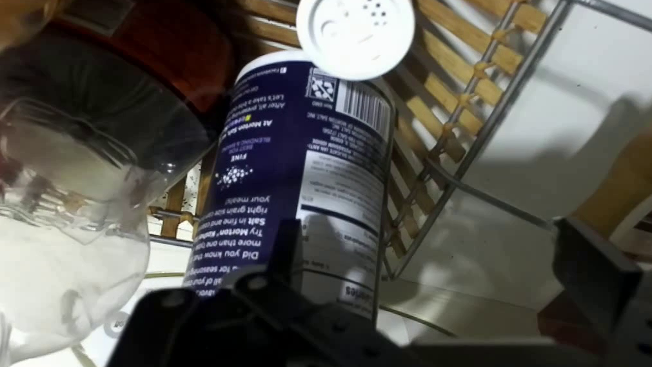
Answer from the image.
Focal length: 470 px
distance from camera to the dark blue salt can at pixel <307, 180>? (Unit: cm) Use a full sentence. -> The camera is separated from the dark blue salt can at pixel <307, 180> by 18.7 centimeters.
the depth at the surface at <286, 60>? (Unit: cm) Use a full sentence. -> From the viewpoint of this photo, the surface at <286, 60> is 21.3 centimeters away.
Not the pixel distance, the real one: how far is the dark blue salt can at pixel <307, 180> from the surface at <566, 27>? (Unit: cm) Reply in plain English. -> Straight-line distance, the dark blue salt can at pixel <307, 180> to the surface at <566, 27>: 20.3 centimeters.
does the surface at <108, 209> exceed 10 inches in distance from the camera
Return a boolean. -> False
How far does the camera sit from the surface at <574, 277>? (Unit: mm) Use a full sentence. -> From the viewpoint of this photo, the surface at <574, 277> is 145 millimeters away.
